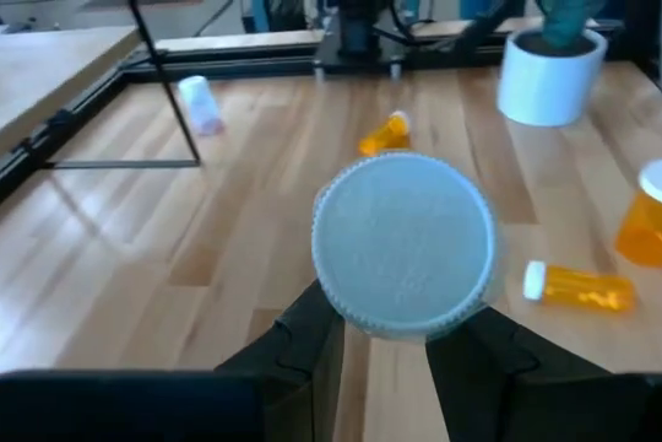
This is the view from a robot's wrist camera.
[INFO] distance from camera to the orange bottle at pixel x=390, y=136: 426 millimetres
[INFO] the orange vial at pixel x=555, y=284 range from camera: 269 millimetres
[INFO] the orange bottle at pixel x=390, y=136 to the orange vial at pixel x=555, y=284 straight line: 229 millimetres
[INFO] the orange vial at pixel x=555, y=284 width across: 23 millimetres
